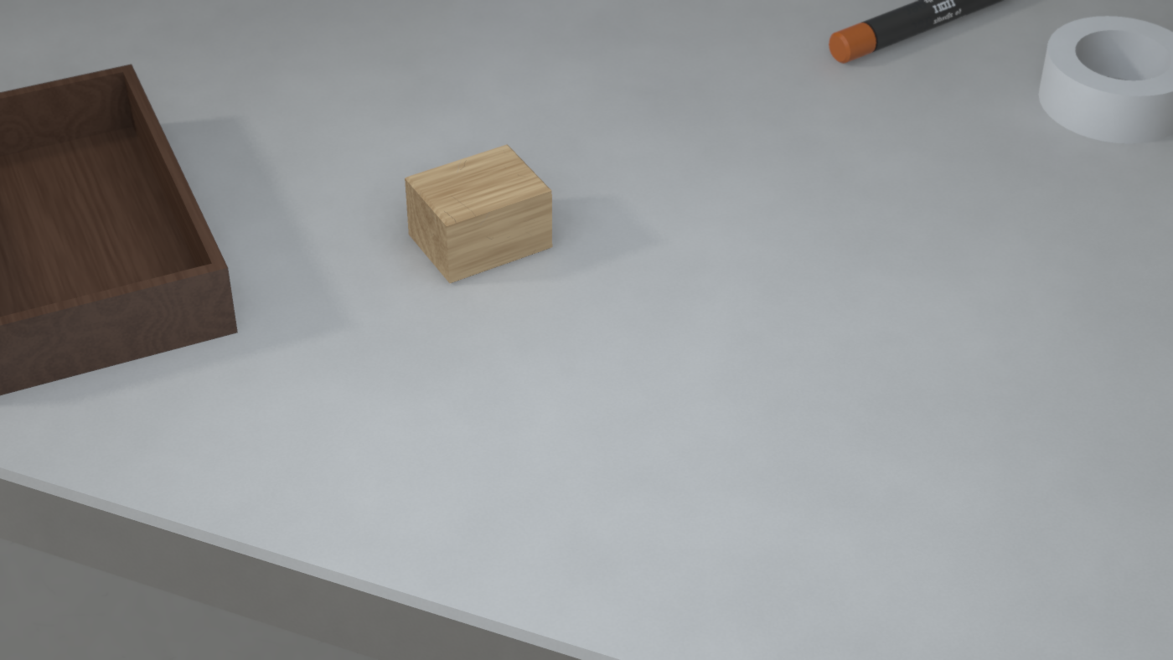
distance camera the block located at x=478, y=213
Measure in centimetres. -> 57.1
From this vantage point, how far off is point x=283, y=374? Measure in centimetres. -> 55.0
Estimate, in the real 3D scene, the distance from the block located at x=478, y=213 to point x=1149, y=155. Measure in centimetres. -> 23.1
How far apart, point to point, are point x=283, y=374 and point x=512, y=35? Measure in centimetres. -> 19.5
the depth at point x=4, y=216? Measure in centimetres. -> 60.2
